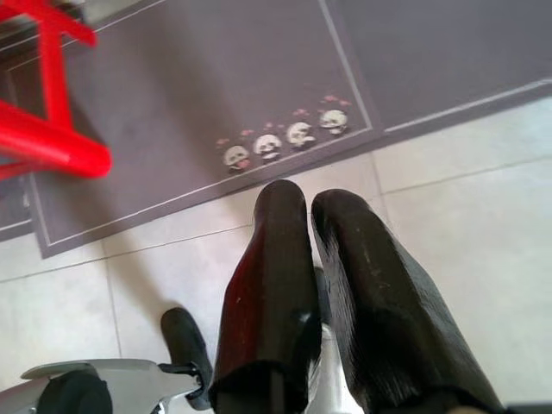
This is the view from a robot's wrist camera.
Q: Find the depth of pixel (129, 233). I need it in cm.
A: 69.8 centimeters
Q: Which is closest to the camera between pixel (521, 338) and pixel (111, 279)?
A: pixel (521, 338)
Q: I need to know if pixel (426, 85) is closer than 40 centimeters to the camera. Reply YES or NO.
A: NO
Q: Estimate the camera's range to pixel (293, 152). I need it in cm.
A: 65.2 centimeters
Q: Find the distance between pixel (293, 152) and pixel (521, 338). I need it in cm.
A: 49.8 centimeters
